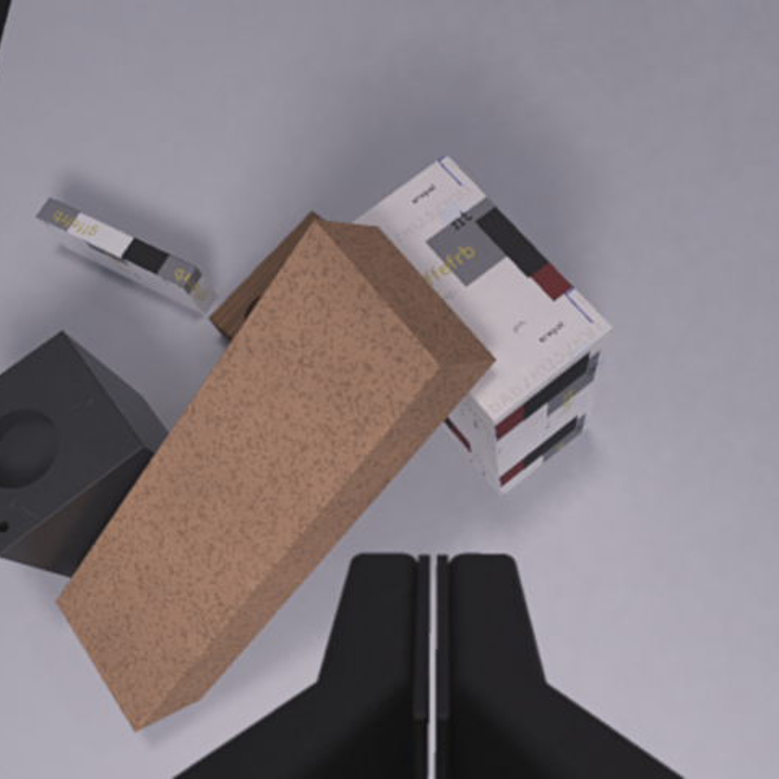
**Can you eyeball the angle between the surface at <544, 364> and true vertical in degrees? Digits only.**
90

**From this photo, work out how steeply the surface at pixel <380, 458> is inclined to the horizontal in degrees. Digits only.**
90

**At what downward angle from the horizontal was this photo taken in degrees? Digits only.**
69

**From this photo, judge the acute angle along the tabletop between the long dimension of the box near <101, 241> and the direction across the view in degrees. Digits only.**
29

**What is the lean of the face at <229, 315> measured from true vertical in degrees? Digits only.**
90

